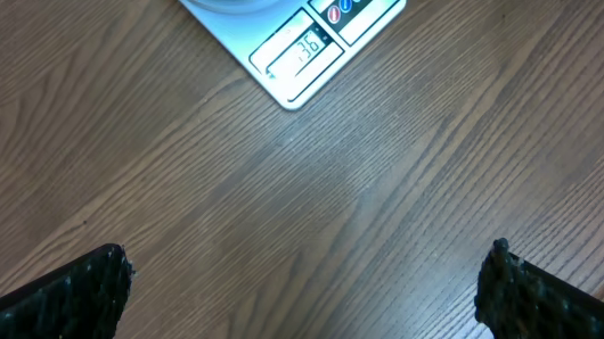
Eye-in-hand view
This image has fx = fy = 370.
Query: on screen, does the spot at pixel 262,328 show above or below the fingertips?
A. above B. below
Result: B
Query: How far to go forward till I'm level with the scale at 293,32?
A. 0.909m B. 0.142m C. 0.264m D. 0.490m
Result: C
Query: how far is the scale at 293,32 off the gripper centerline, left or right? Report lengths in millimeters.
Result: 14mm to the left
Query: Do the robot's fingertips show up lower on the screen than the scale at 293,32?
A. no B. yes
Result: B
